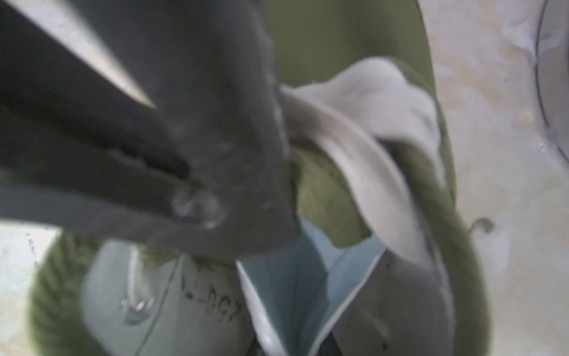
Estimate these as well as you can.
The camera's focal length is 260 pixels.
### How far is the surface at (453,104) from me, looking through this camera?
13 cm.

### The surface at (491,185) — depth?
13 cm.

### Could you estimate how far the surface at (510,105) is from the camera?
13 cm.

